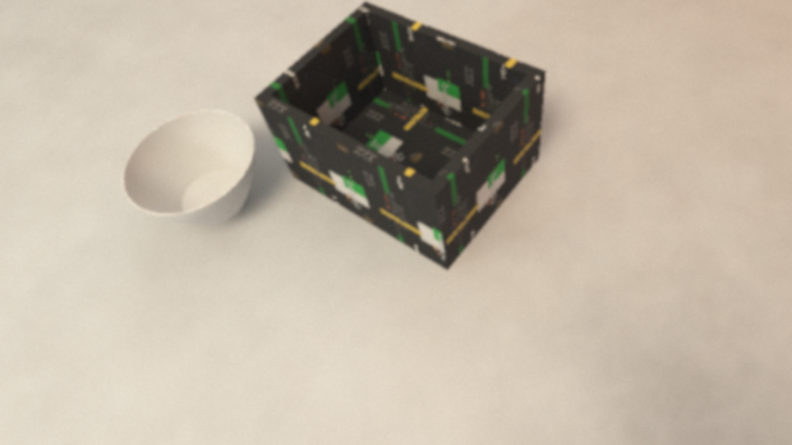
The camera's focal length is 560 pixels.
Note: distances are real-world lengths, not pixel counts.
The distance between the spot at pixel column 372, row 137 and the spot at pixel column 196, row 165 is 128 mm.
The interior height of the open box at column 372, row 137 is 68 mm.
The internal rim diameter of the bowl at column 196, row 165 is 86 mm.
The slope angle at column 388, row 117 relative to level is 0 deg.
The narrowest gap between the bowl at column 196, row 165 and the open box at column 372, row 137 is 12 mm.
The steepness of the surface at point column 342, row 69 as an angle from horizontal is 90 deg.
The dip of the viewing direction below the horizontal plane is 54 deg.
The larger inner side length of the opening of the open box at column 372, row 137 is 122 mm.
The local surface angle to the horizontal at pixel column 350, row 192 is 90 deg.
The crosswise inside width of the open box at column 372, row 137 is 89 mm.
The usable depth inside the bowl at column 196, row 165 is 39 mm.
